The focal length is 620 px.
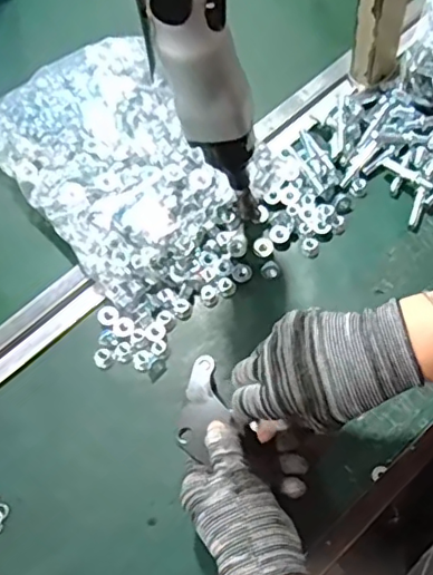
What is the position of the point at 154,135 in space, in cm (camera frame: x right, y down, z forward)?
(-5.0, -12.7, 57.6)

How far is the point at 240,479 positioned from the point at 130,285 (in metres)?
0.209

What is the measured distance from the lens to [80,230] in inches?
21.42

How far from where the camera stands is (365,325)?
0.389m

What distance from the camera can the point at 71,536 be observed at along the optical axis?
1.529ft

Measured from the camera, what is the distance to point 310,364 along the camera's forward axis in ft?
1.233

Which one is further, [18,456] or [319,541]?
[18,456]

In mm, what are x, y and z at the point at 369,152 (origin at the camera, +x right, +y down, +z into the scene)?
(142, -121, 580)

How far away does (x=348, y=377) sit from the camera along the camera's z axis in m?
0.372

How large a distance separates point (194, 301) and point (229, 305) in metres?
0.029

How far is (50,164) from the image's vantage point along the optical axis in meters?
0.582

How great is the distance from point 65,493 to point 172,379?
0.393ft

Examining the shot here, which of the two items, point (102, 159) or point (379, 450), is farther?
point (102, 159)

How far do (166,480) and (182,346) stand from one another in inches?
4.37

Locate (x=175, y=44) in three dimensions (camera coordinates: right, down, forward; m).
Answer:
(-0.021, -0.136, 0.388)

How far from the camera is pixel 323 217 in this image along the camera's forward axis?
555 mm

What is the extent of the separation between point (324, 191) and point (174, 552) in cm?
33.4

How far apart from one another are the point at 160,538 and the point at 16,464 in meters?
0.127

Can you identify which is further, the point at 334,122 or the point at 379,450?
the point at 334,122

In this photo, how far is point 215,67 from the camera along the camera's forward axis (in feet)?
1.322

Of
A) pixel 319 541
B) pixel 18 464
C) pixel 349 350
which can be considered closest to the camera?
pixel 349 350

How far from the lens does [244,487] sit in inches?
15.31

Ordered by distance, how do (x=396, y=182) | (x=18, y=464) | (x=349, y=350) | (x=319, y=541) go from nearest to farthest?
1. (x=349, y=350)
2. (x=319, y=541)
3. (x=18, y=464)
4. (x=396, y=182)
